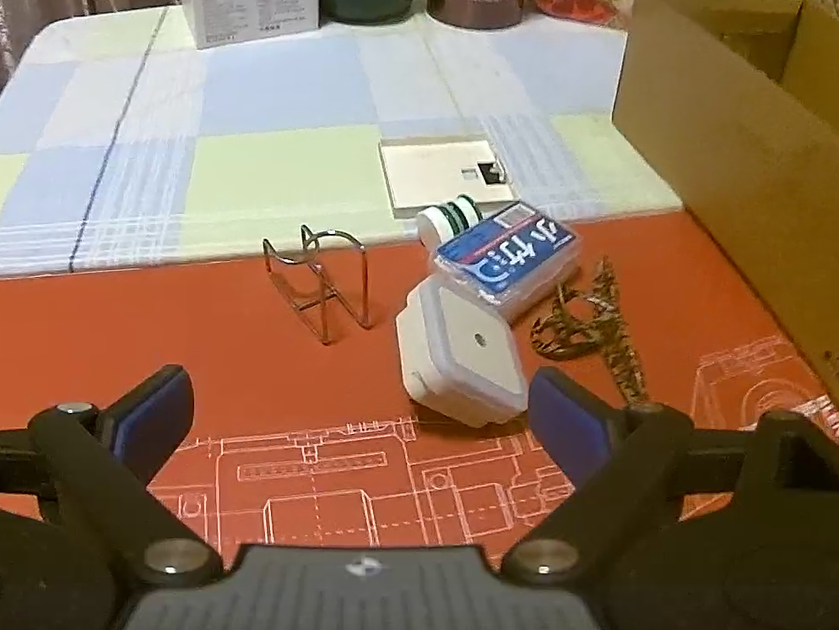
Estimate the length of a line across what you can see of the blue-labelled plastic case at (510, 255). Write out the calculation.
Actual span ≈ 6.0 cm
Endpoints: (469, 227), (553, 285)
Span in the image = sqrt((553 - 469)^2 + (285 - 227)^2) = 102 px
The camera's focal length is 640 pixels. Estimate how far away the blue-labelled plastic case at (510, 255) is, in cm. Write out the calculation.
Depth = focal length * actual span / span in the image = 640 * 6.0 / 102 = 37.6 cm
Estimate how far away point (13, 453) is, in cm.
8.5
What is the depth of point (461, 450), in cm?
28.6
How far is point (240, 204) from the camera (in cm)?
42.6
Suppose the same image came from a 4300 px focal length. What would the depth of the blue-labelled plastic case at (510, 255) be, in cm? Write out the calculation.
Depth = focal length * actual span / span in the image = 4300 * 6.0 / 102 = 252.9 cm
